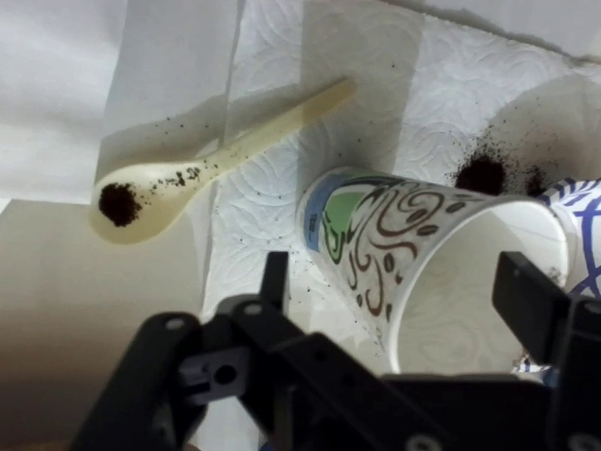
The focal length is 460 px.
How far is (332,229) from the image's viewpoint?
212 mm

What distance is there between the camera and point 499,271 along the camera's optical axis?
0.162 meters

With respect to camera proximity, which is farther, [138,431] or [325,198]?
[325,198]

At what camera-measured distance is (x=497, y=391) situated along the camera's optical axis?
0.303 ft

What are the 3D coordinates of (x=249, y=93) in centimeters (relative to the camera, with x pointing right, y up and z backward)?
(-2.4, 6.4, -22.1)

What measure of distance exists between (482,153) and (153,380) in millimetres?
260

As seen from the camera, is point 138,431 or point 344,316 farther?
point 344,316

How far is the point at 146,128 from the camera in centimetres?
20.9

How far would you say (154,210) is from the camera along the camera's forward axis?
0.221 metres

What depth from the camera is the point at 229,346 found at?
4.46 inches

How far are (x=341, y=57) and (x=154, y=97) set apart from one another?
0.309 feet

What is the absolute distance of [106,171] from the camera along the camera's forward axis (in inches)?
8.16

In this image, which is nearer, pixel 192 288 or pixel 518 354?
pixel 518 354

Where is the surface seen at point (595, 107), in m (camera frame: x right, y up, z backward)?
(0.207, 0.083, -0.321)

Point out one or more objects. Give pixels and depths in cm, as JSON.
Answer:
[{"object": "tapered white paper cup", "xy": [397, 244], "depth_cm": 16.8}]

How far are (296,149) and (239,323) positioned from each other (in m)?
0.142

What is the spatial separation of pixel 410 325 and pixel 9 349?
0.190 metres

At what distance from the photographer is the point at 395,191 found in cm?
19.5
